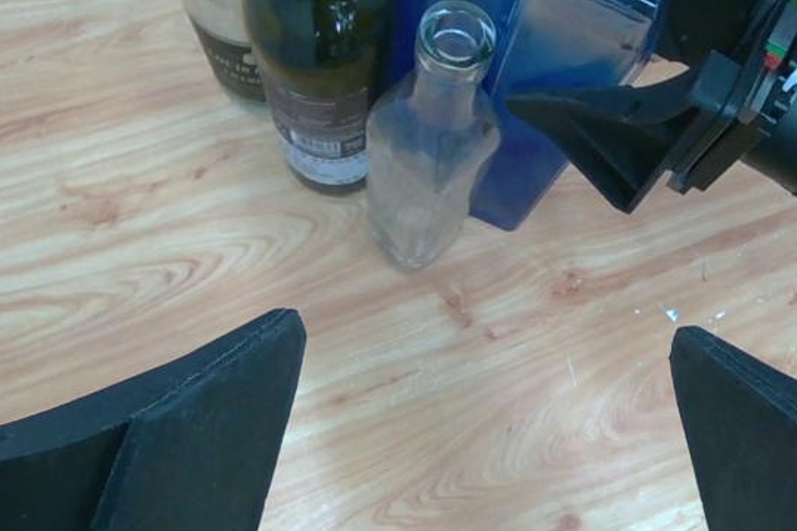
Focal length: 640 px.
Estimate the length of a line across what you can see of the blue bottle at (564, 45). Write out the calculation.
Actual span ≈ 5.7 cm
Opposite edges: (508, 26), (639, 71)
Span in the image = √((639 - 508)² + (71 - 26)²) = 139 px
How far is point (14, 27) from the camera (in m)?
0.462
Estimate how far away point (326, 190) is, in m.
0.457
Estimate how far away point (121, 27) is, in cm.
47.7
